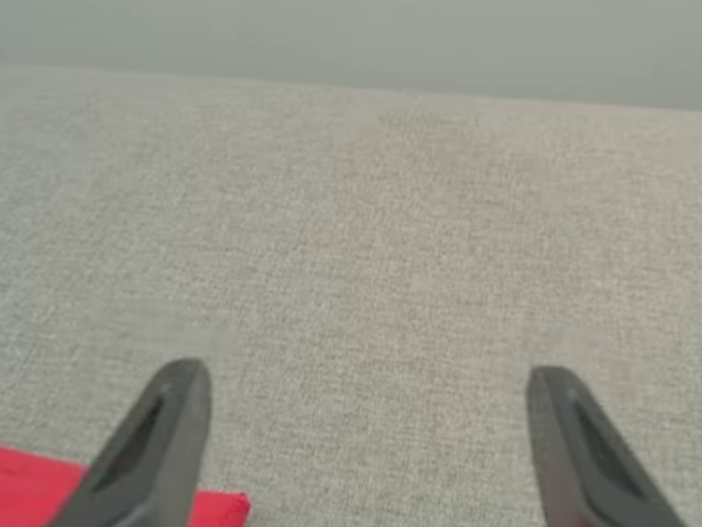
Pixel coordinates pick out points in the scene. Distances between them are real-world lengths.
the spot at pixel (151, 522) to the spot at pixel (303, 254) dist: 249 millimetres
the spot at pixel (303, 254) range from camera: 325 millimetres
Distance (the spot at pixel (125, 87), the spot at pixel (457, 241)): 240 millimetres
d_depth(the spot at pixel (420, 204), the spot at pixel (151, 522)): 277 millimetres
